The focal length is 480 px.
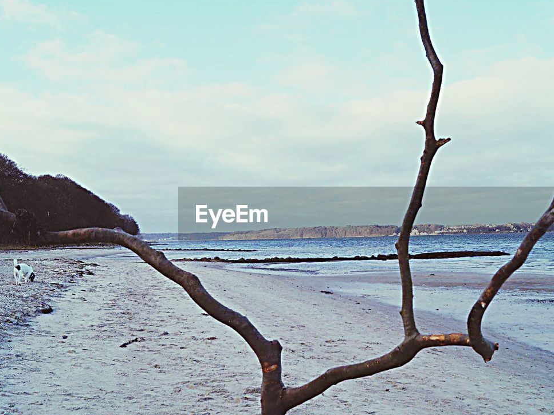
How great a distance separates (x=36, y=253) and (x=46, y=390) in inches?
1272

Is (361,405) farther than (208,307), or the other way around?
(361,405)

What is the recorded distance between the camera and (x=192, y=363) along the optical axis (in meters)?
5.36

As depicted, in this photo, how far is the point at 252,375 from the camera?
5.05 metres

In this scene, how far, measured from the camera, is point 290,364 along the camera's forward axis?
5.49m

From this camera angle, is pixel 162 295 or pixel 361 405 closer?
pixel 361 405

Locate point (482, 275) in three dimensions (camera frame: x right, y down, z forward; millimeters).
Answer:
(9833, 3274, 22750)

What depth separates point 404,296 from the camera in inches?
99.5

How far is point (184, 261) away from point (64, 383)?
102ft

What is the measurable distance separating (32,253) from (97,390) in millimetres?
31936

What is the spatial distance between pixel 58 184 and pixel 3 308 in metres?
72.9

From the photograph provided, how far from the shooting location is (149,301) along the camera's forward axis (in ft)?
32.1

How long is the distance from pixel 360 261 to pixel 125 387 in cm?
3757

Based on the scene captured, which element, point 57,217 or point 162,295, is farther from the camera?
point 57,217

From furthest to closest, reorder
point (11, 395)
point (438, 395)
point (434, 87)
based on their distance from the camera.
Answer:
point (438, 395), point (11, 395), point (434, 87)

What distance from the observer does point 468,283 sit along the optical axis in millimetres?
19315

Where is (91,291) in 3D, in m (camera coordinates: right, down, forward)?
(-4.11, 1.86, 10.75)

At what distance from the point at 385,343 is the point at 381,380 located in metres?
2.21

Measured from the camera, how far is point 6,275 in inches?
503

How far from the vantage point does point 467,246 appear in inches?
2901

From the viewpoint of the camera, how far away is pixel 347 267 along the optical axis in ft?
108

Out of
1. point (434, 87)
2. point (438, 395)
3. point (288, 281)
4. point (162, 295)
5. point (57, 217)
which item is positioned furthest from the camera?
point (57, 217)

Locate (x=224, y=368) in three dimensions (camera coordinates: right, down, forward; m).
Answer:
(-0.57, 1.75, 5.20)
